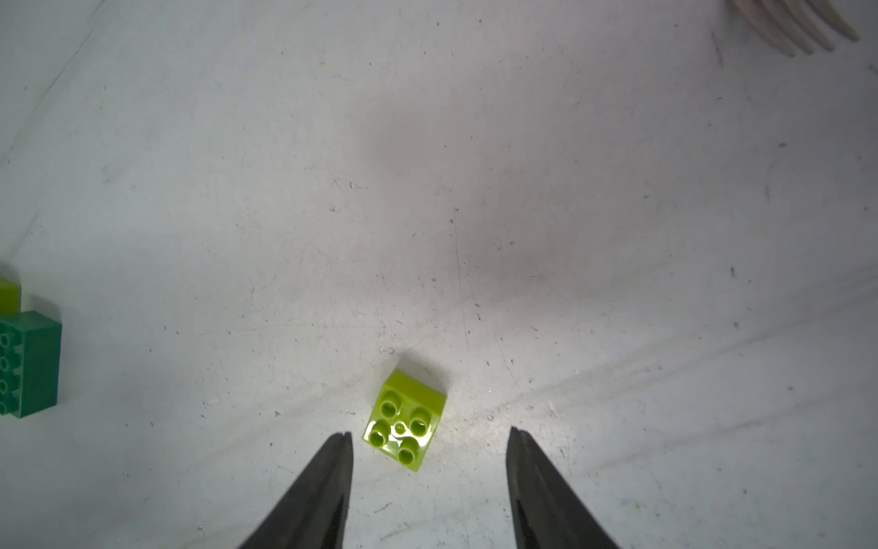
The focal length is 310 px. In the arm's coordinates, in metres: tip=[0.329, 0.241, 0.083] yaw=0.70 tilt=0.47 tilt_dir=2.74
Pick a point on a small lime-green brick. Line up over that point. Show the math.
Small lime-green brick: at (407, 412)
Spot straight below the gripper: (458, 371)
Gap right in the picture ~ -0.022 m
Gap up in the picture ~ -0.014 m
Picture right, in the arm's axes = (cos(yaw), sin(yaw)) = (cos(0.70), sin(0.70)) = (0.765, 0.644)
Picture up, in the arm's axes = (-sin(yaw), cos(yaw)) = (-0.644, 0.765)
Move = gap right * picture right + gap up * picture up = -0.022 * (0.765, 0.644) + (-0.014) * (-0.644, 0.765) = (-0.008, -0.025) m
Target = tip + move = (0.329, 0.241) + (-0.008, -0.025) = (0.321, 0.216) m
Distance to move = sqrt((-0.008)**2 + (-0.025)**2) = 0.026 m
Lined up already (within 0.02 m)? 0.026 >= 0.02, so no
